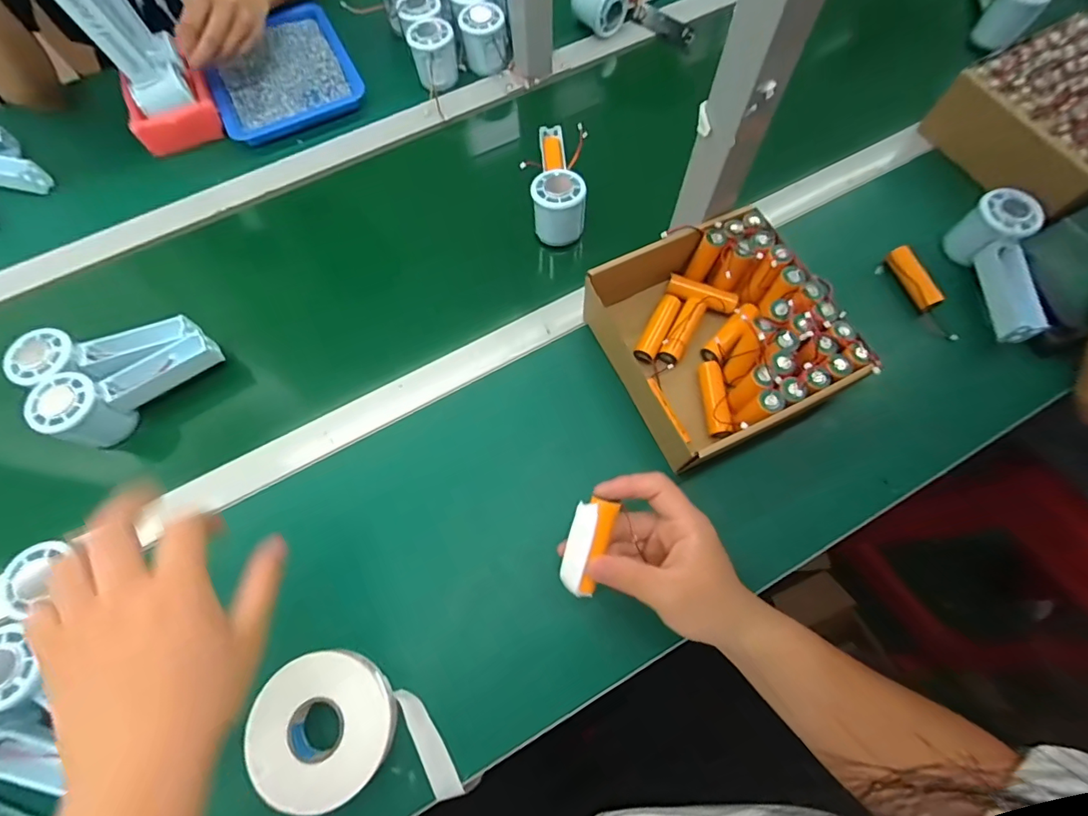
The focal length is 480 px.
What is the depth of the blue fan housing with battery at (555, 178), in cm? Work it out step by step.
Edges: (557, 124), (559, 248)
Real span ≈ 13.8 cm
Span in the image = sqrt((559 - 557)^2 + (248 - 124)^2) = 124 px
Distance from the camera = focal length * real span / span in the image = 480 * 13.8 / 124 = 53.4 cm
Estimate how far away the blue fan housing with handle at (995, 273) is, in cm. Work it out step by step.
Edges: (1003, 187), (1003, 343)
Real span ≈ 15.3 cm
Span in the image = 343 - 187 = 156 px
Distance from the camera = focal length * real span / span in the image = 480 * 15.3 / 156 = 47.1 cm
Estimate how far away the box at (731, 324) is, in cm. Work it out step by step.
Edges: (628, 394), (828, 281)
Real span ≈ 21.4 cm
Span in the image = sqrt((828 - 628)^2 + (394 - 281)^2) = 230 px
Distance from the camera = focal length * real span / span in the image = 480 * 21.4 / 230 = 44.7 cm
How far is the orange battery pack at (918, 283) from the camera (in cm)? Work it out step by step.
Edges: (893, 249), (934, 307)
Real span ≈ 7.4 cm
Span in the image = sqrt((934 - 893)^2 + (307 - 249)^2) = 71 px
Distance from the camera = focal length * real span / span in the image = 480 * 7.4 / 71 = 50.0 cm
